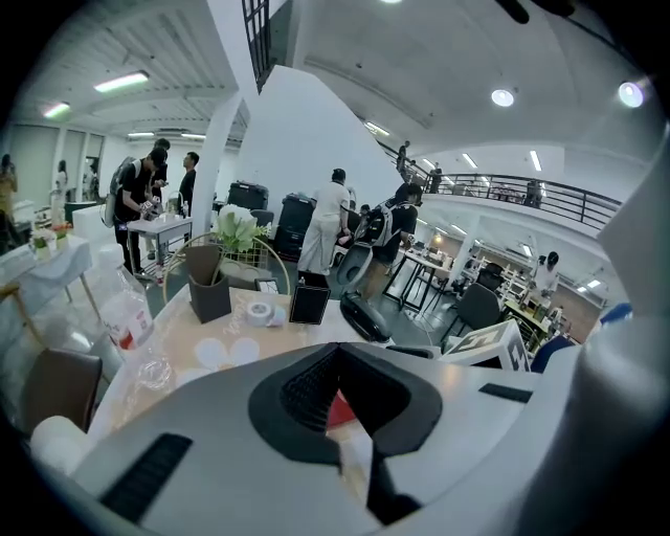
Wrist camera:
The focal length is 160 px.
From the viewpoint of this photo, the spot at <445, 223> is 168.9 in away.
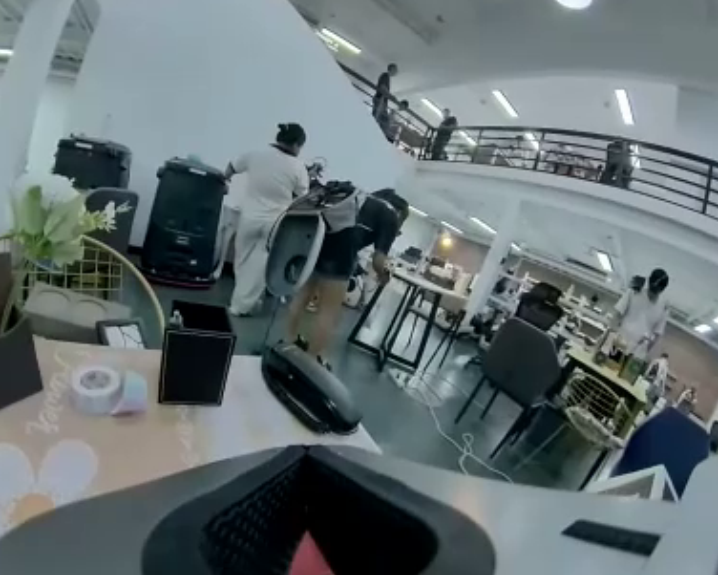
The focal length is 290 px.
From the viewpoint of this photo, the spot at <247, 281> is 80.1 in away.
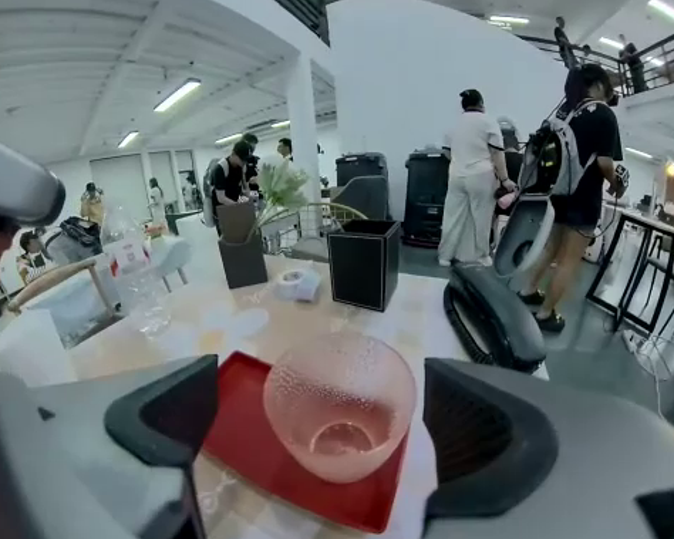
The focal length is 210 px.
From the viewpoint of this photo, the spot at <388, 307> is 12.6 in away.
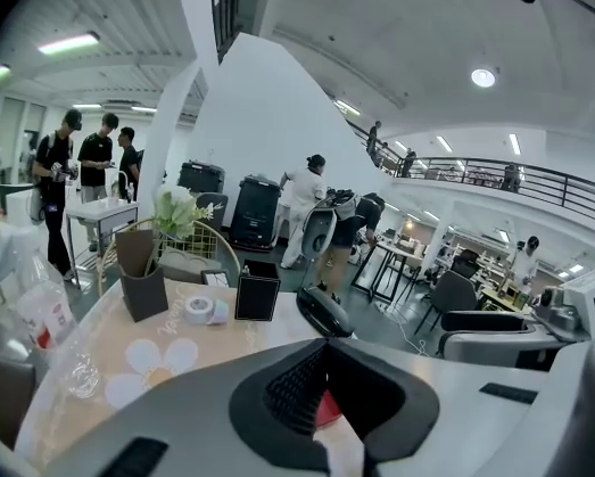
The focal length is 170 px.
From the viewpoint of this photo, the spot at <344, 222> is 56.8 in away.
